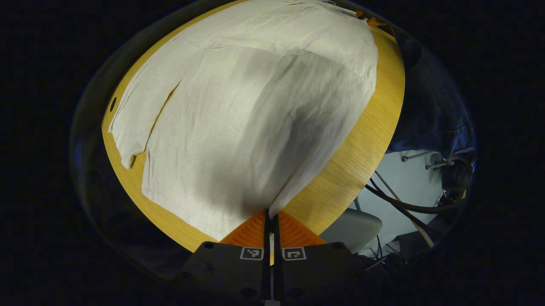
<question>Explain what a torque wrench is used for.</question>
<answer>It is used to tighten a bolt or nut to a specific torque.</answer>
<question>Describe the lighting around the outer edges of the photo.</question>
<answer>Very dark, almost black</answer>
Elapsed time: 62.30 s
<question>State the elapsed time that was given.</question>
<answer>62.30 s</answer>
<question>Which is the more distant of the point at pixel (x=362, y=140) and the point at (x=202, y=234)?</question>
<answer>The point at (x=202, y=234).</answer>
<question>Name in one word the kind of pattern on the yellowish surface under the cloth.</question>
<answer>Woodgrain</answer>
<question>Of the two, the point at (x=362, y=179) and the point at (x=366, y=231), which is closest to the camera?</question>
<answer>The point at (x=362, y=179).</answer>
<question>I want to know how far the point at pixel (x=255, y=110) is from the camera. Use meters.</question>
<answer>0.13 m.</answer>
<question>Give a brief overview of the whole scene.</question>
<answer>A wide-angle view looks past a gripper with orange fingertips at a pale, creased cloth spread on a yellowish wood-look surface. The surroundings are mostly dark, with some cables and a pale area visible at the right.</answer>
